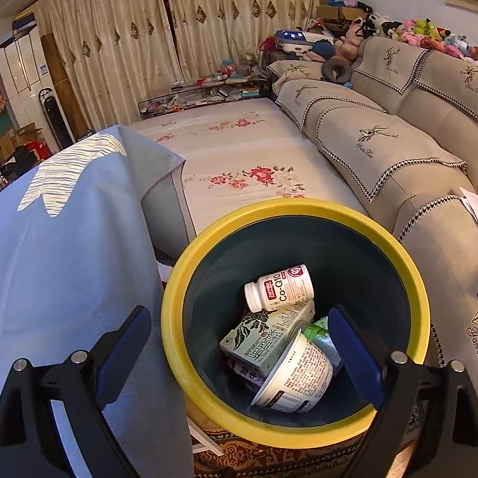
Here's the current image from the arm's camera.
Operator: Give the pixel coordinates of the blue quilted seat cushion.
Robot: Not in view.
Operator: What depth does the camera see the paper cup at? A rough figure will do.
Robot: 0.17 metres.
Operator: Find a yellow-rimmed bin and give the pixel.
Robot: x=317, y=208
